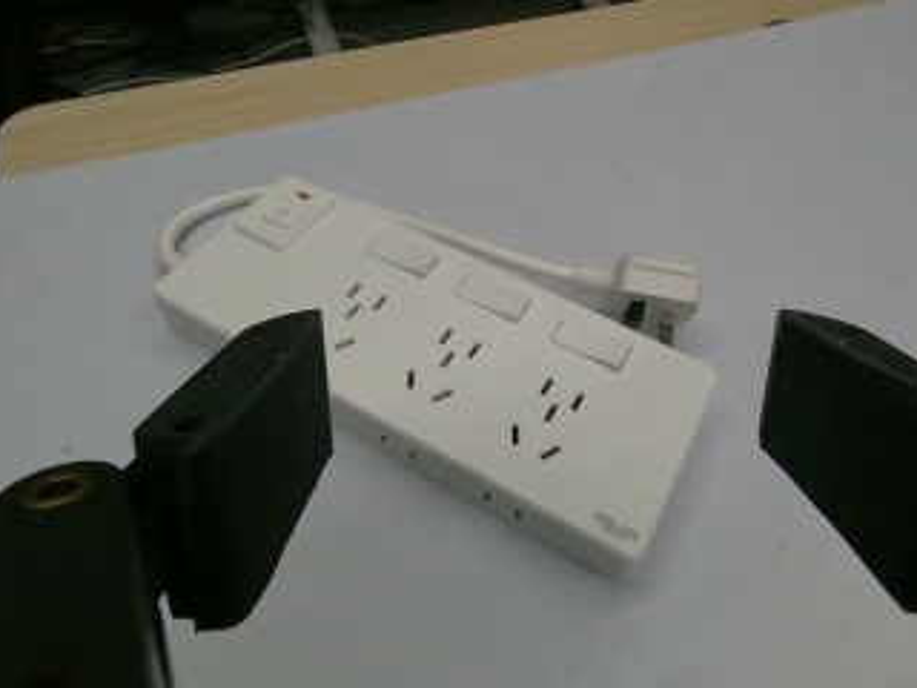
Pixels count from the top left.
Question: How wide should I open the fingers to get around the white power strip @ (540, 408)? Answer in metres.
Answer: 0.088 metres.

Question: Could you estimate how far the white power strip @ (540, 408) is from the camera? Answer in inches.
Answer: 8.9 inches.

